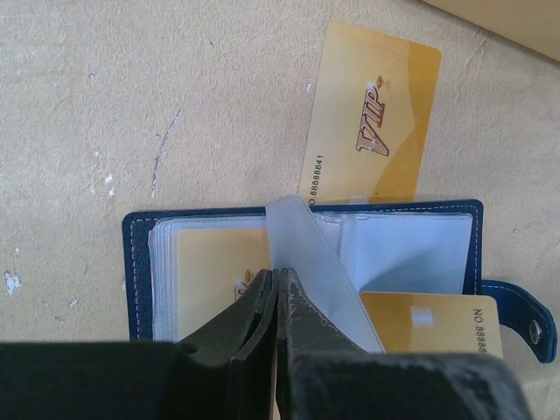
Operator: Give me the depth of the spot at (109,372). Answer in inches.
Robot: 1.2 in
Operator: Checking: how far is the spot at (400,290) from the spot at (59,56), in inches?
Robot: 6.5 in
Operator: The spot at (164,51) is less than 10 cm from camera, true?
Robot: no
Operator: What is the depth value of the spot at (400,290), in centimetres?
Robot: 16.4 cm
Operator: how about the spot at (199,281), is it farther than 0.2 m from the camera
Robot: no
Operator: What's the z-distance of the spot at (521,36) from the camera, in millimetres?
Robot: 156 mm
